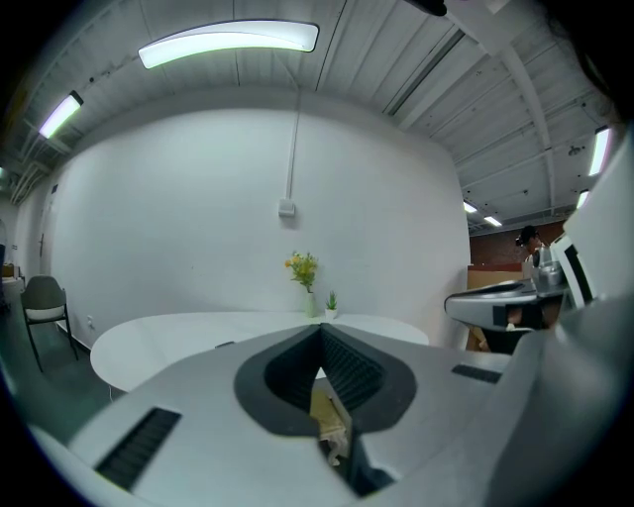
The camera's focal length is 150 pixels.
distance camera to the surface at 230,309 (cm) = 81
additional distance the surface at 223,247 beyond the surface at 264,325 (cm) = 19
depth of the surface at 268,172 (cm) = 89
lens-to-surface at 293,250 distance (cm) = 90
